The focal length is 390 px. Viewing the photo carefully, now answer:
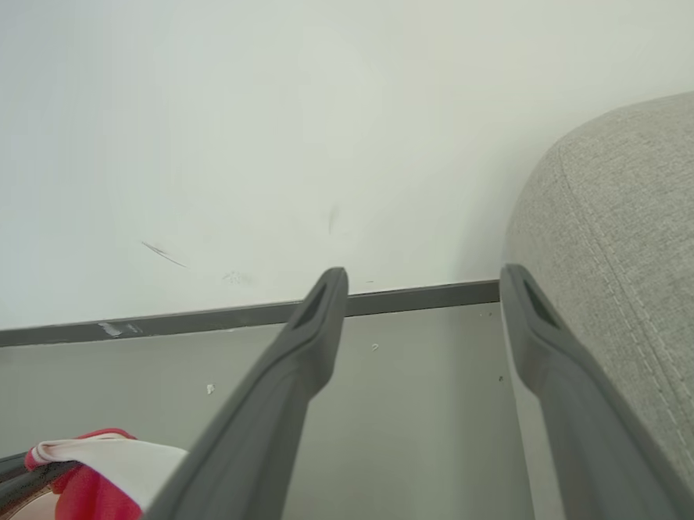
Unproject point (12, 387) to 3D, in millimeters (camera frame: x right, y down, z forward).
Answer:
(-560, 216, 705)

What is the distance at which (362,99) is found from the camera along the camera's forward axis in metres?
0.365

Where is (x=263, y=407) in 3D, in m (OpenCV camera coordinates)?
(-0.015, 0.026, 0.071)

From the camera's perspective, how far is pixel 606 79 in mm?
308

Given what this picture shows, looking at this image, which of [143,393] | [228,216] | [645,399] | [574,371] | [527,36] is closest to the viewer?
[574,371]

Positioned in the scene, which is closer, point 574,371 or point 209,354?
point 574,371

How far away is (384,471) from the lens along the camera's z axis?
423 millimetres

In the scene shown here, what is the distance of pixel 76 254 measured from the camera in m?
0.588

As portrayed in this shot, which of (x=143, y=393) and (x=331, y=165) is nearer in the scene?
(x=331, y=165)

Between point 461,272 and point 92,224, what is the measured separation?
0.485m

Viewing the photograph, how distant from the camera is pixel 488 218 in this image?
43.4 cm

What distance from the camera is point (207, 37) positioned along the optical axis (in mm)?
352

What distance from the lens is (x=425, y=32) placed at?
315mm

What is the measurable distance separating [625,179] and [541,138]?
0.684ft

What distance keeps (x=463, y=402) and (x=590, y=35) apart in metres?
0.397

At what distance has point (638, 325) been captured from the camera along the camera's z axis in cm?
13.1

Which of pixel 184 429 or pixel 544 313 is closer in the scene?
pixel 544 313

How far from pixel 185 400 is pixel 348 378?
239 mm

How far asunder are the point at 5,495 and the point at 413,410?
36.1cm

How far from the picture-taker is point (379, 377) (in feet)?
1.662

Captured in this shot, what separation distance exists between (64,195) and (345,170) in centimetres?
35.4

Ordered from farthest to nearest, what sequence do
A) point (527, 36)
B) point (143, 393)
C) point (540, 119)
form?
point (143, 393), point (540, 119), point (527, 36)

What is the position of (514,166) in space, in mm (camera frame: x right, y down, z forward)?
(175, -98, 384)
